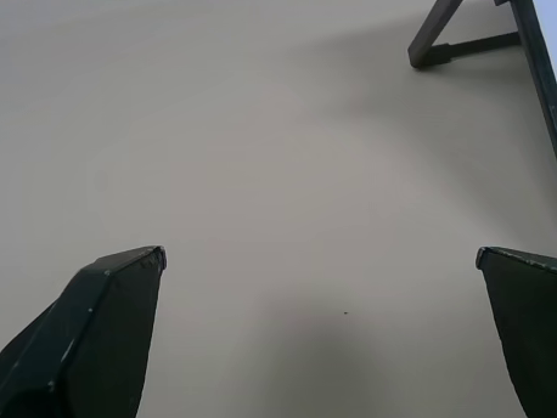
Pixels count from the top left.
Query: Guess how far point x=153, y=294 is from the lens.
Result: Close to 9.6 centimeters.
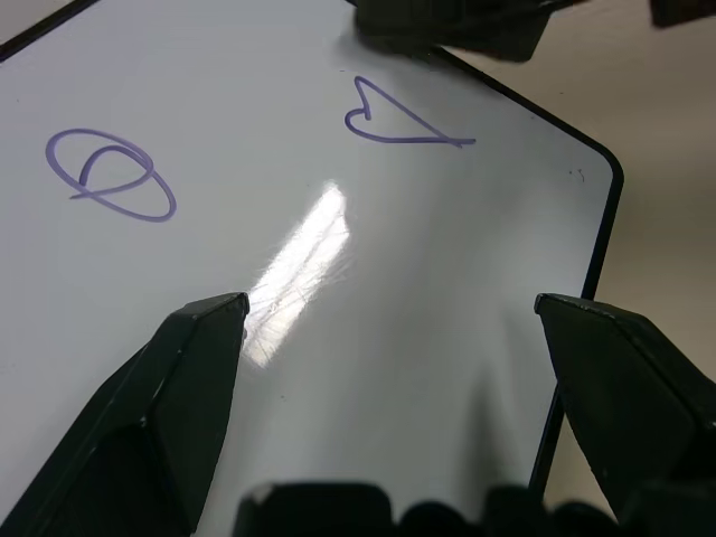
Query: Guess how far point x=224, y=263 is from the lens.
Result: Close to 12.3 centimeters.
